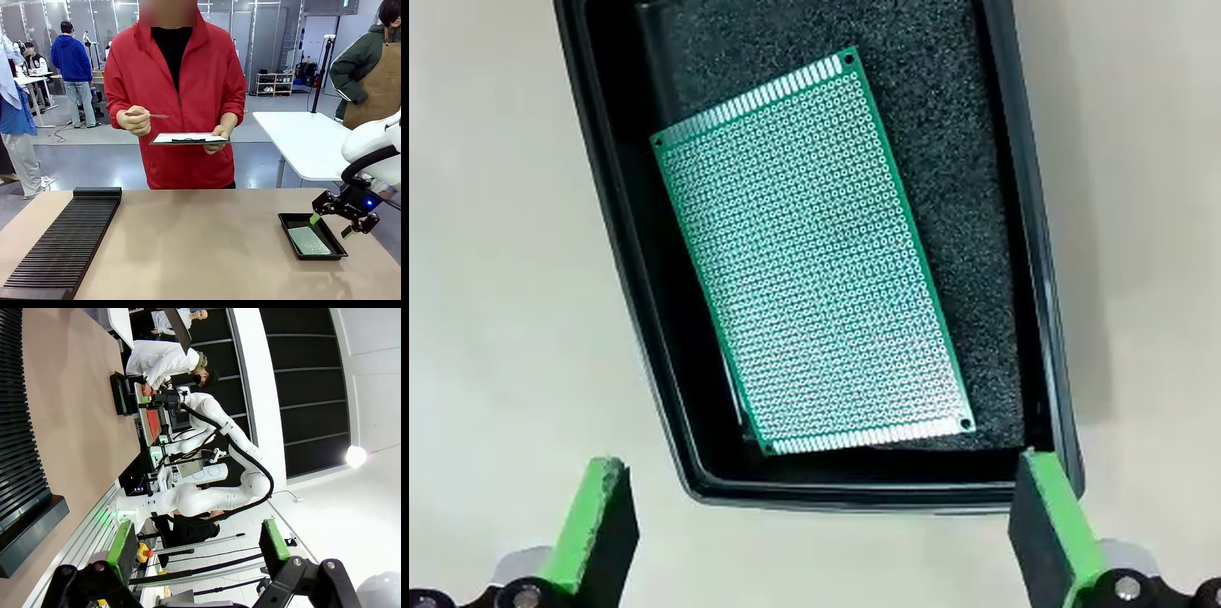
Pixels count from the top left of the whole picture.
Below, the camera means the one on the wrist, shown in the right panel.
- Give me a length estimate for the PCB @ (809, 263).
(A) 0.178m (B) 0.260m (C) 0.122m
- (C)
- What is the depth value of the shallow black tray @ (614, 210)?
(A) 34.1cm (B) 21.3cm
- (B)
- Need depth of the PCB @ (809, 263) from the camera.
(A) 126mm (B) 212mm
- (B)
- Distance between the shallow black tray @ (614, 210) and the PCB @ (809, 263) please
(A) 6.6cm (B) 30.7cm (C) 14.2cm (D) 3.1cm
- (A)
